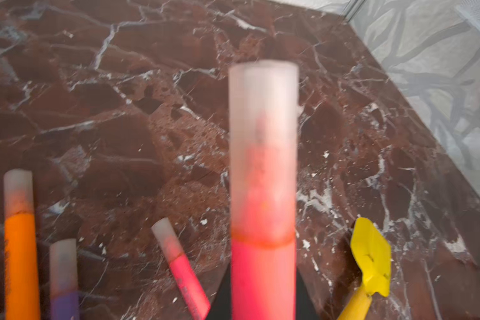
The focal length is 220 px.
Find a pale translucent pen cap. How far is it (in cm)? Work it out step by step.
Location: (17, 178)
Endpoints: (17, 169), (19, 213)
Span in pixels = √((19 - 17)² + (213 - 169)²) = 44 px
Actual span ≈ 3.5 cm
Distance from the camera = focal length · actual span / span in pixels = 220 · 3.5 / 44 = 17.5 cm
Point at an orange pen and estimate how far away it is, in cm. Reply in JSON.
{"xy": [21, 257], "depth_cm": 15.3}
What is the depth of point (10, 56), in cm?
22.6
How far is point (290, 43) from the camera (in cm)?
48.3
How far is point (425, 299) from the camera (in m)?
0.30
